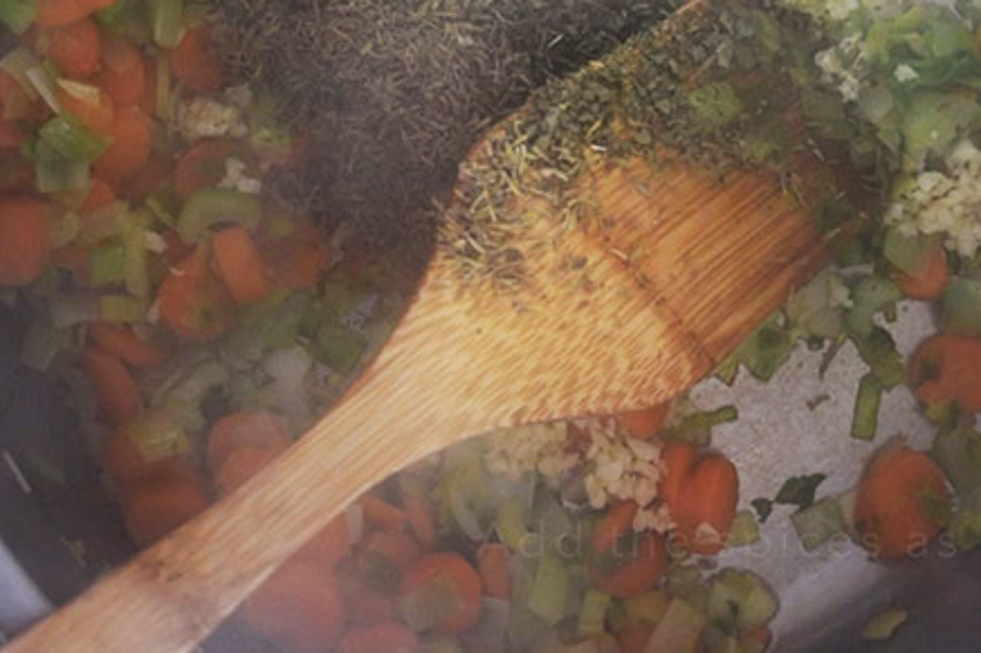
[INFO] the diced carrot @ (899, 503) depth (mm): 309
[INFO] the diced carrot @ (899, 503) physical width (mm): 19
